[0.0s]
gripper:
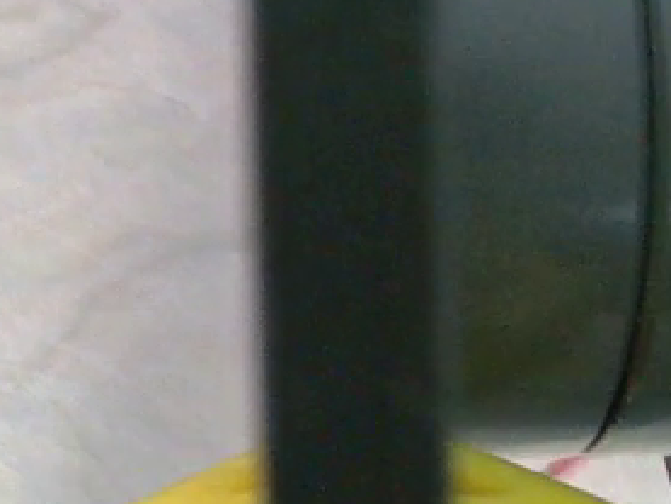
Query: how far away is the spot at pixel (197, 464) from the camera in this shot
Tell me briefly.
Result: 40.9 cm.
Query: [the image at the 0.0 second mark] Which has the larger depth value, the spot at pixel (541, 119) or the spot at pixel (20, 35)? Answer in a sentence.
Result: The spot at pixel (20, 35) is more distant.
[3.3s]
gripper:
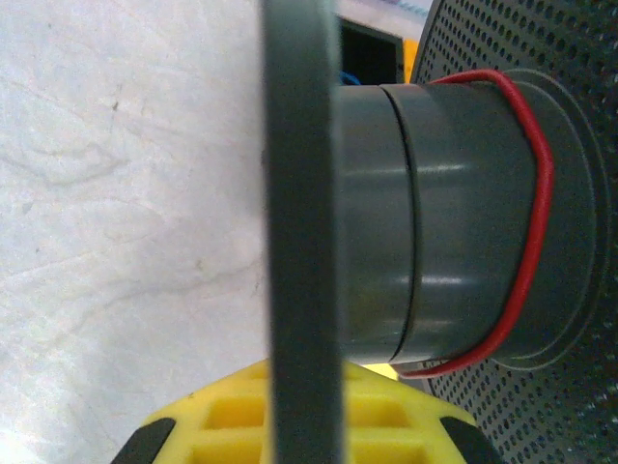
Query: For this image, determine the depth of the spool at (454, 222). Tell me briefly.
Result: Close to 8.2 cm.
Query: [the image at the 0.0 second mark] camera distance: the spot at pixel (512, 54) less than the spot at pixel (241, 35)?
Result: Yes.
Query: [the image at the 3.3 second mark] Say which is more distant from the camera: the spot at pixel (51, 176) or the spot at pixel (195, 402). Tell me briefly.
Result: Probably the spot at pixel (51, 176).
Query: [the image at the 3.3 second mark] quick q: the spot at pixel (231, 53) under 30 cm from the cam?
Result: No.
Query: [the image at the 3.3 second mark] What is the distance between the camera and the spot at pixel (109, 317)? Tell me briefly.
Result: Maybe 30.8 cm.
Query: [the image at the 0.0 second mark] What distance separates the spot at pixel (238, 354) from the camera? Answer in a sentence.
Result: I'd estimate 42.0 cm.
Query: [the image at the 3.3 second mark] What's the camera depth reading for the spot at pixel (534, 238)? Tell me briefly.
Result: Approximately 8.2 cm.
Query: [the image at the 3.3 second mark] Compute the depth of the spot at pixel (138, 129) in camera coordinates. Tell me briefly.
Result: About 33.8 cm from the camera.
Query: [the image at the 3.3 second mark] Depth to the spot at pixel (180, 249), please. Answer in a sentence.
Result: Its depth is about 33.9 cm.
